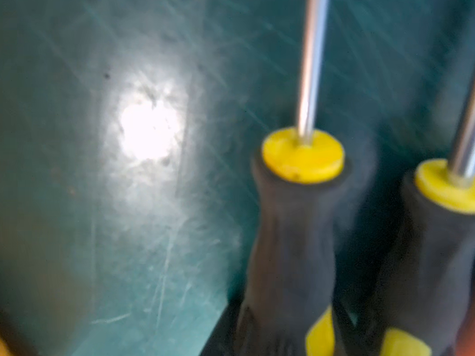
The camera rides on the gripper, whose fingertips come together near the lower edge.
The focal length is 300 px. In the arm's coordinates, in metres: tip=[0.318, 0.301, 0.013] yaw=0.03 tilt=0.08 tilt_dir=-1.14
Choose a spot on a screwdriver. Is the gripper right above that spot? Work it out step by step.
Screwdriver: at (285, 335)
Going straight down, the gripper lands at: (275, 333)
Offset right in the image ≈ 0.001 m
Offset up in the image ≈ 0.029 m
Image right, in the arm's axes = (cos(yaw), sin(yaw)) = (cos(0.03), sin(0.03)) = (1.000, 0.030)
Image up, in the arm's axes = (-sin(yaw), cos(yaw)) = (-0.030, 1.000)
Move = offset right · image right + offset up · image up = 0.001 · (1.000, 0.030) + 0.029 · (-0.030, 1.000) = (0.000, 0.029) m
New position = tip + move = (0.318, 0.301) + (0.000, 0.029) = (0.318, 0.330) m
Length of the move = √(0.000² + 0.029²) = 0.029 m
Lined up (within 0.02 m)? 0.029 ≥ 0.02, so no
